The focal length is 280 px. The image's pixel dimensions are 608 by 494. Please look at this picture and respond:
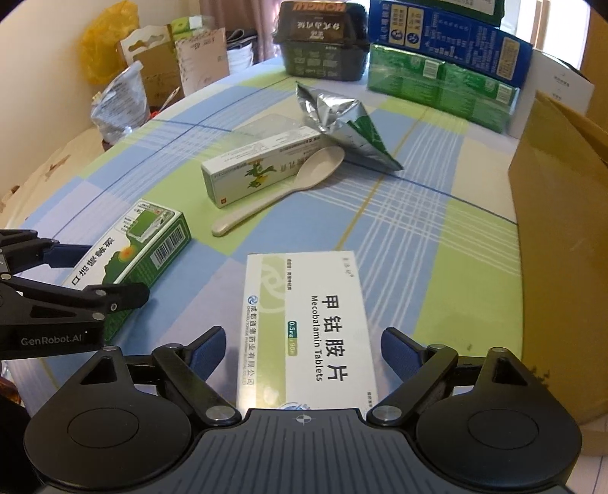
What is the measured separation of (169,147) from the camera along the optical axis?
339mm

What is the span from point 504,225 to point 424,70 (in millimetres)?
308

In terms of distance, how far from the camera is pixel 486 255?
0.21 metres

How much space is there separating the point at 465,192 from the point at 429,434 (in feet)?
0.95

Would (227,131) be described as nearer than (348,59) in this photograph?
Yes

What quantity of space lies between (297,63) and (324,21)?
0.11 meters

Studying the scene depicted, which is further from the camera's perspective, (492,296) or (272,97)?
(272,97)

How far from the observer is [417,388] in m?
0.07

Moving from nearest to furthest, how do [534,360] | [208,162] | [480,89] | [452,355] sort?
[452,355]
[534,360]
[208,162]
[480,89]

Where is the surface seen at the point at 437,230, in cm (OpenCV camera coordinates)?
(12.1, -2.9, 23.4)

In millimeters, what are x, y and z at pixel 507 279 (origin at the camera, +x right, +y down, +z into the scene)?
(176, 14, 198)

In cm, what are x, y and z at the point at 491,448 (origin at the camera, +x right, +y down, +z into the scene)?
(3.7, 3.6, 3.8)

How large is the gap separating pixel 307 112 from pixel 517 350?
337 millimetres

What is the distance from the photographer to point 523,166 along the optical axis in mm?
238

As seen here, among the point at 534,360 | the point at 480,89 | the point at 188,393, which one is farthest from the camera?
the point at 480,89

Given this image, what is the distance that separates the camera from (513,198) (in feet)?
0.86

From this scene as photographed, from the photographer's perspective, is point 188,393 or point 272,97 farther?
point 272,97

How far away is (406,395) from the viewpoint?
0.204 ft

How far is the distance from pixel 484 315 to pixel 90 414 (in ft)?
0.75

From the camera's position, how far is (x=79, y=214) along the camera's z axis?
26.1 centimetres

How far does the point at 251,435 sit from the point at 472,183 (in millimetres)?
333

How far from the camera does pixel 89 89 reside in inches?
40.25

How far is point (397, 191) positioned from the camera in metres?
0.27
